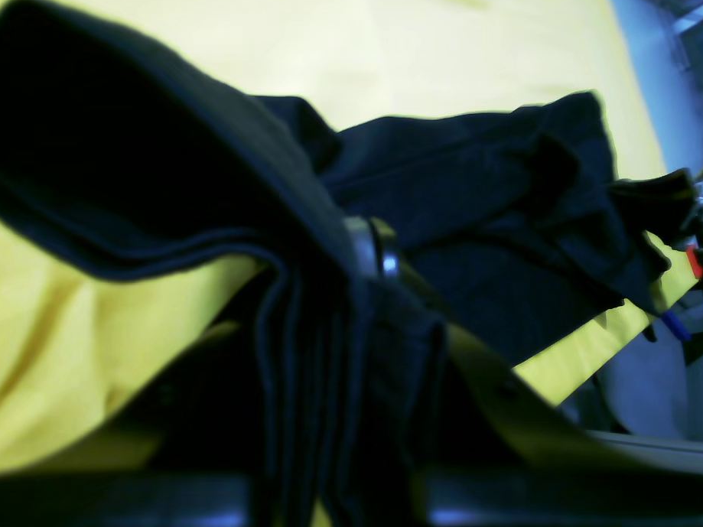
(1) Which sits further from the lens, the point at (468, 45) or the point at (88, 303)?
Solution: The point at (468, 45) is further.
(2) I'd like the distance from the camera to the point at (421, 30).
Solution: Approximately 32.7 cm.
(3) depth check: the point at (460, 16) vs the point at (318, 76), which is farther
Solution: The point at (460, 16).
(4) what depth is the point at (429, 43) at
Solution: Maybe 33.0 cm.
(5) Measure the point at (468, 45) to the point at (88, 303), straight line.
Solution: Around 35.5 cm.
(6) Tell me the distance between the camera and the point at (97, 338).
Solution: The point at (97, 338) sits about 15.6 cm away.
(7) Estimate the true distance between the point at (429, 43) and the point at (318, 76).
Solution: About 12.9 cm, straight-line.
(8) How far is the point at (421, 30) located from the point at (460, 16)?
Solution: That's roughly 6.5 cm.
